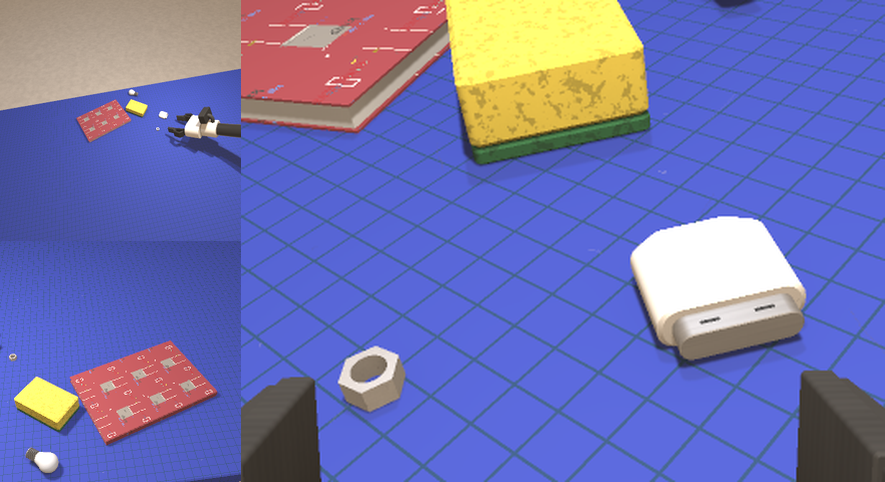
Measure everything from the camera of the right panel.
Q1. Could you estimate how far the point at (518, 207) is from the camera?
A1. approximately 246 millimetres

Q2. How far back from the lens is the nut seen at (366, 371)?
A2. approximately 197 millimetres

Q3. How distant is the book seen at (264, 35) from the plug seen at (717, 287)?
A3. approximately 254 millimetres

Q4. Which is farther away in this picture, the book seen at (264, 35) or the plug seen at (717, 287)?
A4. the book

